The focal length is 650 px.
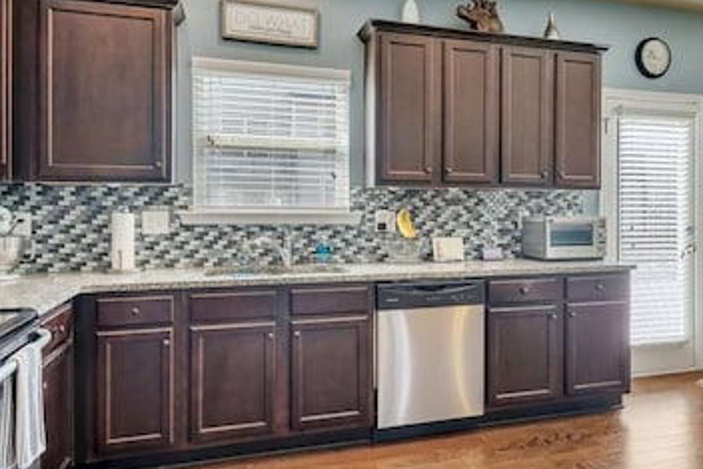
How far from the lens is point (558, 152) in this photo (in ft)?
13.4

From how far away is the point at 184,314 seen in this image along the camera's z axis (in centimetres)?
338

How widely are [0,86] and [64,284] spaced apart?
0.97 meters

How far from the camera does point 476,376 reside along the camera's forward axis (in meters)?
3.71

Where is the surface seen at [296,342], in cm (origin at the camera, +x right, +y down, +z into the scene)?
(-26, 55, 349)

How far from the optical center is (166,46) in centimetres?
355

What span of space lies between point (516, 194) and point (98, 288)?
8.51ft

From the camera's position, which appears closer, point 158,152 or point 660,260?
point 158,152

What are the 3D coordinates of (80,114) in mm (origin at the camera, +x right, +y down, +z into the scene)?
(-1319, -606, 3495)

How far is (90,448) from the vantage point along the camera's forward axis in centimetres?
331

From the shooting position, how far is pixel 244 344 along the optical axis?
3.44m

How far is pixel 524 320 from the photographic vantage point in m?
3.78

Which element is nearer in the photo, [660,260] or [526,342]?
[526,342]

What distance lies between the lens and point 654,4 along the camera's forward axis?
455 cm

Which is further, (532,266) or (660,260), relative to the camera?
(660,260)

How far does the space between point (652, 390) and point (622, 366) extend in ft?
2.00

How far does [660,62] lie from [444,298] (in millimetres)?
2617

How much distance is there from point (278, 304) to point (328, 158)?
106 cm

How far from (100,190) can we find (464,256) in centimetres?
219

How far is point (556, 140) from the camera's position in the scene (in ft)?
13.4

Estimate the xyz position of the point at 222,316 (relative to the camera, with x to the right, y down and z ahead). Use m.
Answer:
(-0.61, 0.40, 3.40)
